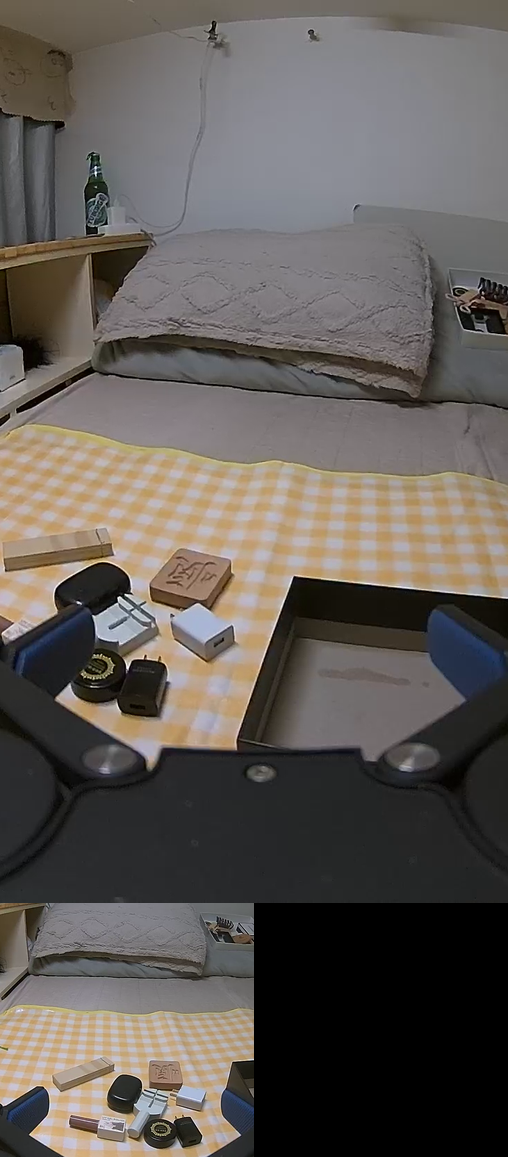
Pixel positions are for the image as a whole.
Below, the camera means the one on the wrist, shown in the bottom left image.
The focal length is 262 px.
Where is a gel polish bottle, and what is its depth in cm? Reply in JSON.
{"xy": [100, 1125], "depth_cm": 36.1}
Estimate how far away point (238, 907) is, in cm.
130.1
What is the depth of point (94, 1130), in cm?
36.9
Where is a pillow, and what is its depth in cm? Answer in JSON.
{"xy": [118, 930], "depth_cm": 97.6}
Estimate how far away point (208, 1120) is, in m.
0.413
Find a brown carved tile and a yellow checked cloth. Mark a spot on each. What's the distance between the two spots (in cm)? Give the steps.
Brown carved tile: at (165, 1074), depth ≈ 50.5 cm
Yellow checked cloth: at (100, 1038), depth ≈ 63.1 cm
Difference in the image plane ≈ 15.8 cm
Depth difference = 63.1 − 50.5 = 12.6 cm
Distance = √(difference in the image plane² + depth difference²) = √(15.8² + 12.6²) = 20.2 cm
